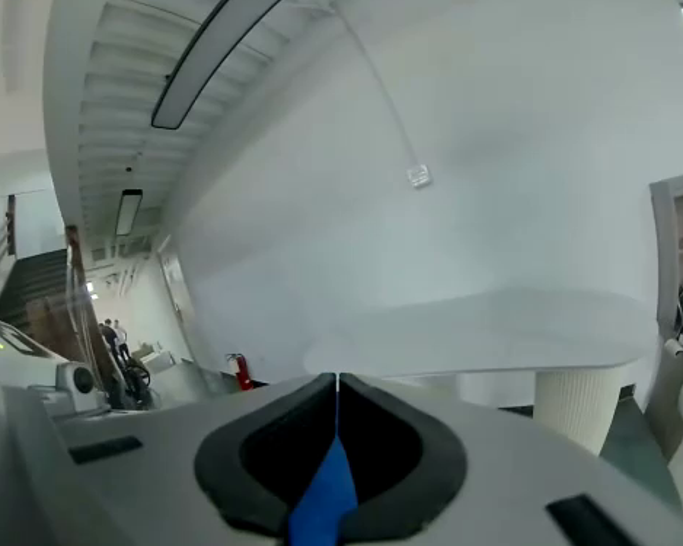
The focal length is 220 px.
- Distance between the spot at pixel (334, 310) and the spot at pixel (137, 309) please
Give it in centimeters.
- 678.0 cm
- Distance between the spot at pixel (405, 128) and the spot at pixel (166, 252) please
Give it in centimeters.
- 342.0 cm
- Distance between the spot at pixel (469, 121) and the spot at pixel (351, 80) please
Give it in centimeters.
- 64.9 cm
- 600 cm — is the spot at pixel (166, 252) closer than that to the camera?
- yes
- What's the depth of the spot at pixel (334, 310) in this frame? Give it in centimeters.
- 134.3 cm
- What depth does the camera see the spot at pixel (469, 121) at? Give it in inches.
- 29.3 in
